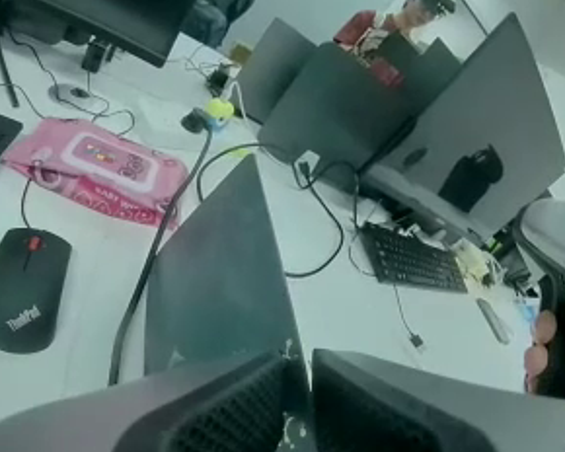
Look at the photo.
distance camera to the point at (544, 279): 12.8 centimeters
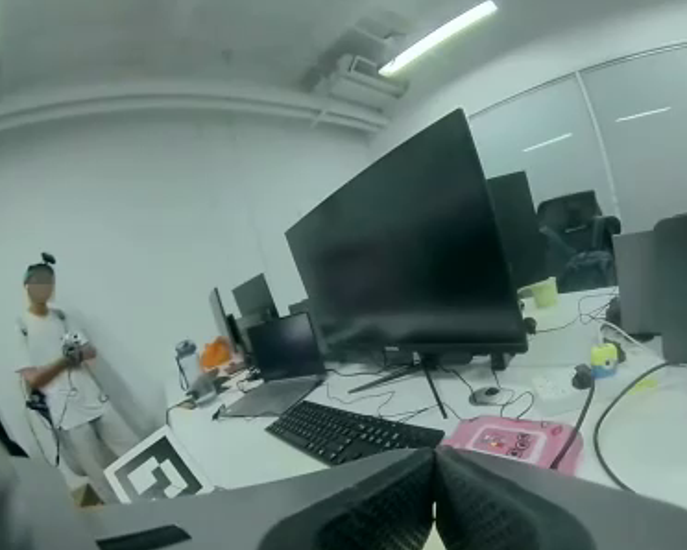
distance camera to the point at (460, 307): 42.6 centimeters
